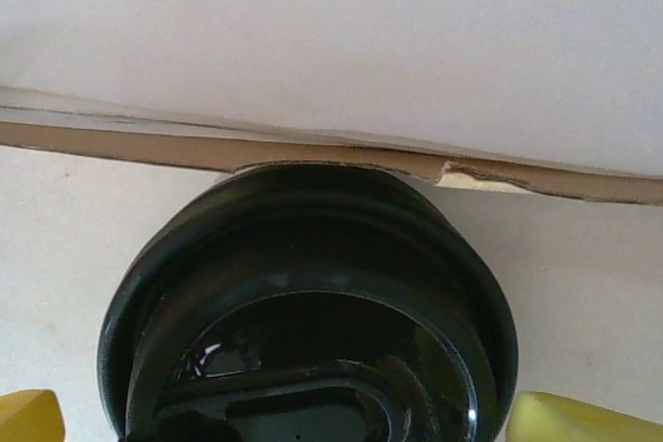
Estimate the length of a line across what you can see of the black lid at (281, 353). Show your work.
Physical span ≈ 8.4 cm
Edge pixels: (100, 353), (515, 353)
Span in pixels = 515 - 100 = 415 px
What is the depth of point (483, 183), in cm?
7.0
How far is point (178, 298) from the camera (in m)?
0.088
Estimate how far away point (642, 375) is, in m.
0.124
